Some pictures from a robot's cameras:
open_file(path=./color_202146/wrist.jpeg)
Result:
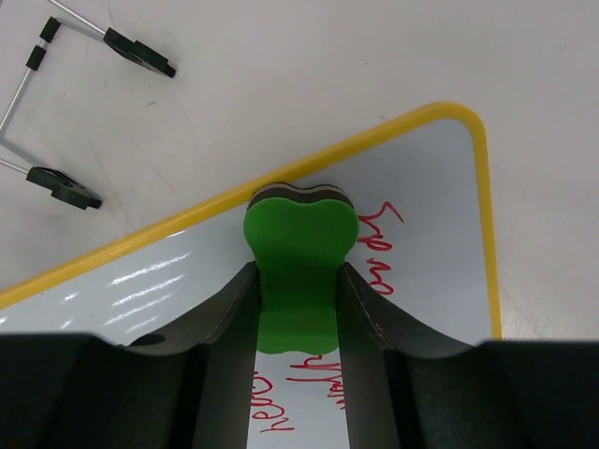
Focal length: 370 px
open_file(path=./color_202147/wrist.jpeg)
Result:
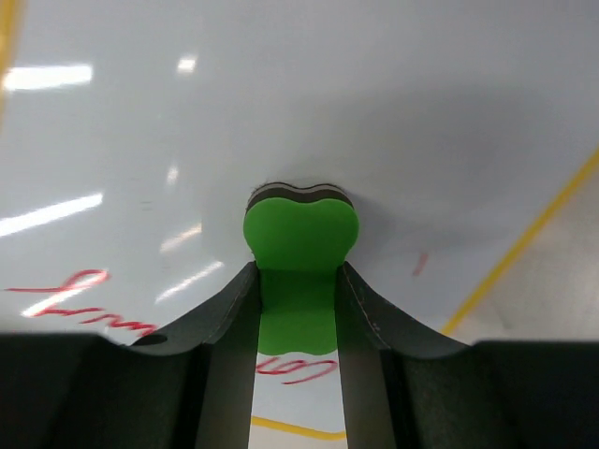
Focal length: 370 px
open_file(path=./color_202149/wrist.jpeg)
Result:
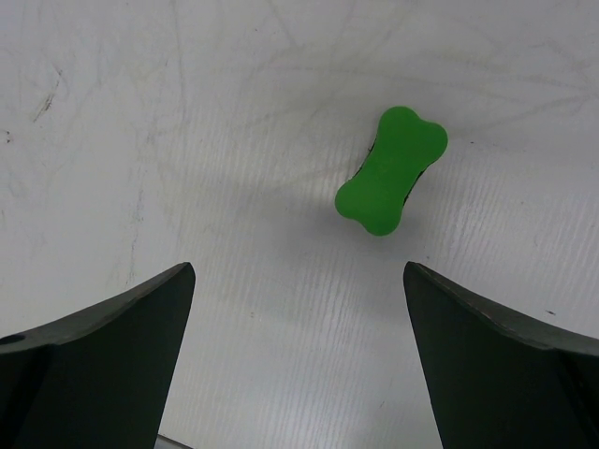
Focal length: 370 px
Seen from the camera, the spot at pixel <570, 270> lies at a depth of 21.1 cm.
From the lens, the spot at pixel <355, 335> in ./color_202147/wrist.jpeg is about 9.0 cm away.
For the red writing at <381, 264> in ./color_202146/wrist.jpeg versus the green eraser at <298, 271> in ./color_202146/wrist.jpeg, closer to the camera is the green eraser.
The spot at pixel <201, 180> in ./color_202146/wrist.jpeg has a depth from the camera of 33.2 cm.
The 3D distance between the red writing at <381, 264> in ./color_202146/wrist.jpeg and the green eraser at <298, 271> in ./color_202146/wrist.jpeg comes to 5.2 cm.
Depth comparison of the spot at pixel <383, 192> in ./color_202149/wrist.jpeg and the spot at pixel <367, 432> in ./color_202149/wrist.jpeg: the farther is the spot at pixel <367, 432> in ./color_202149/wrist.jpeg.
